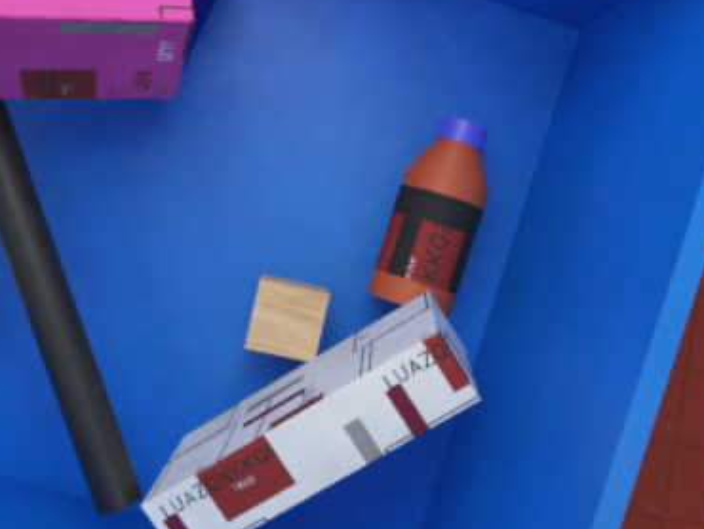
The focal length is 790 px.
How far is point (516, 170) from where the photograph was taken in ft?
1.687

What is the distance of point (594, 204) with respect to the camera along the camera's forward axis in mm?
398

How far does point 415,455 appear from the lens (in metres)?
0.519

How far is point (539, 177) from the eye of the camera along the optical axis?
501mm

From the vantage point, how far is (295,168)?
0.502 metres

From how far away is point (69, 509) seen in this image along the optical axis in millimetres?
479

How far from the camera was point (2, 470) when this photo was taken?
1.630ft

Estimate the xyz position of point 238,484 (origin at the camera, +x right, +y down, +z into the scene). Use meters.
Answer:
(-0.055, 0.107, 0.389)

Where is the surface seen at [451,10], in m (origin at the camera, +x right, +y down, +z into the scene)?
(0.064, -0.162, 0.505)

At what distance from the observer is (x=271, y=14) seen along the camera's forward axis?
49.5 cm

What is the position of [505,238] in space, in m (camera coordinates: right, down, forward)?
(0.099, -0.017, 0.516)

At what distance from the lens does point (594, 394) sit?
1.098ft
